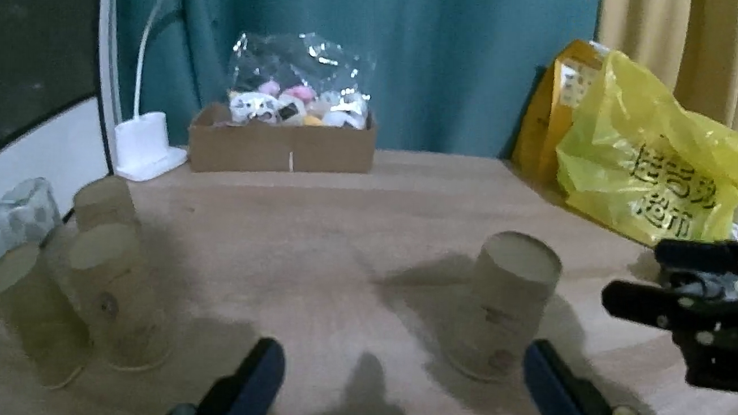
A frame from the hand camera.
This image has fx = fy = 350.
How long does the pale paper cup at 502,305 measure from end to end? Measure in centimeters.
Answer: 10 cm
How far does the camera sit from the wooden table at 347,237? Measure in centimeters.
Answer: 34 cm
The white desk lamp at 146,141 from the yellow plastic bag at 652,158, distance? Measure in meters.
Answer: 0.74 m
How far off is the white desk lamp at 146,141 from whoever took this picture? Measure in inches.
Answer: 15 in
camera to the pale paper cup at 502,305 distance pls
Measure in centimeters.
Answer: 19 cm
